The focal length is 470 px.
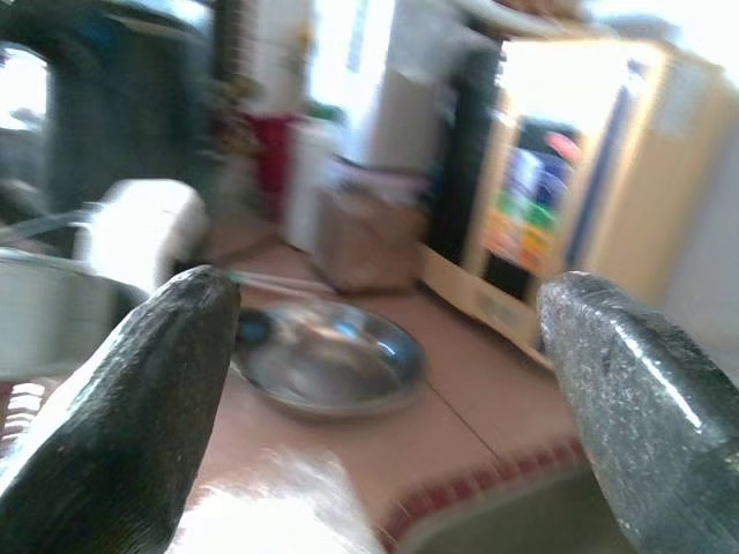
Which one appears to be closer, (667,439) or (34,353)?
(667,439)

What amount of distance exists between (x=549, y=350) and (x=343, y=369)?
326 mm

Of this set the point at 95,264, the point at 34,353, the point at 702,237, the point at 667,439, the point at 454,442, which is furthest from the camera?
the point at 702,237

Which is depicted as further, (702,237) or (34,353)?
(702,237)

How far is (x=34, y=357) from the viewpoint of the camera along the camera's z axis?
0.605ft

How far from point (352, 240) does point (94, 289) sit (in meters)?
0.35

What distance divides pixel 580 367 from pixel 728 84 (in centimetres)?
38.1

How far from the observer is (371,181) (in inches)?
20.48

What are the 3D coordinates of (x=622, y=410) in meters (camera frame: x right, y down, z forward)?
(0.039, 0.021, 0.070)

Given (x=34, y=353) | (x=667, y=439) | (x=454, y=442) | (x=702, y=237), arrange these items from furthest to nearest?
(x=702, y=237)
(x=454, y=442)
(x=34, y=353)
(x=667, y=439)

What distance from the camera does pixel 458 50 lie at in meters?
0.49

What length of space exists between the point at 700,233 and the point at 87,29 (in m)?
0.53

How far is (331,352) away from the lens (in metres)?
0.42

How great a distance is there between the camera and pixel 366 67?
0.51 metres

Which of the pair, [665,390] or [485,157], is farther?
[485,157]

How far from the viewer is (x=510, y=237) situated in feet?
1.51

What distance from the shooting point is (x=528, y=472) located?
12.85 inches

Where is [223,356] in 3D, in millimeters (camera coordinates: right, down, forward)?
(-27, 16, 85)

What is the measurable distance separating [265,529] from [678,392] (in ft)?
0.69

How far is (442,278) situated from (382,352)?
169 mm

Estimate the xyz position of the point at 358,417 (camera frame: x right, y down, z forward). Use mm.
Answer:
(-7, 112, 353)

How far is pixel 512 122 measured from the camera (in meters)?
0.46

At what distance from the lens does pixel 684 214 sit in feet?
1.22
